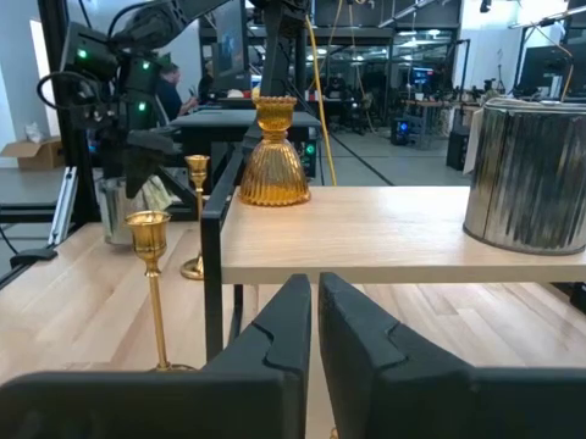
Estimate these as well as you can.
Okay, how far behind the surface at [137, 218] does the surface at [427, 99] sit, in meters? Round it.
3.4 m
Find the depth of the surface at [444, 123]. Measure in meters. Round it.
3.8 m
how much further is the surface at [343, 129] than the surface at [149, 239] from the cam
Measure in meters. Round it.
3.6 m
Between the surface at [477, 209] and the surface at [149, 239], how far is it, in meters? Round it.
0.2 m
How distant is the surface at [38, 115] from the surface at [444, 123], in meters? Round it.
3.6 m
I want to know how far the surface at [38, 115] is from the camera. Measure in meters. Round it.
3.3 m
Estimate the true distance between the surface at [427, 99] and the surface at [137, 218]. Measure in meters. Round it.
3.9 m
